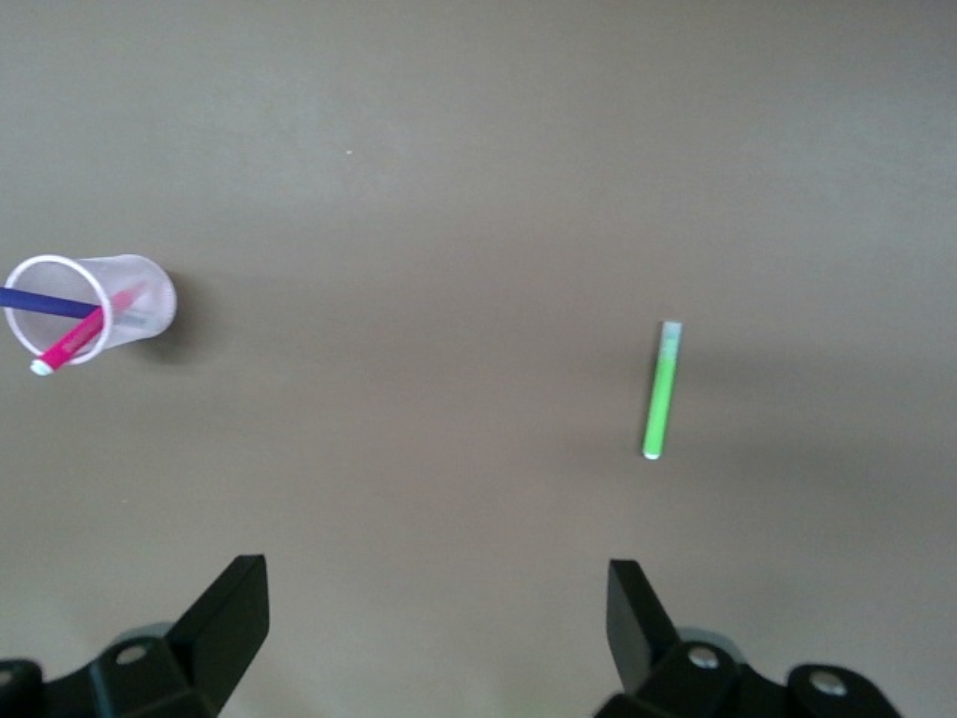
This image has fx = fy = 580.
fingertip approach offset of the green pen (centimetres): 37.1
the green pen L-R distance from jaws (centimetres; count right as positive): 18.3
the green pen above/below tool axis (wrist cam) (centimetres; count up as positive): 1.1
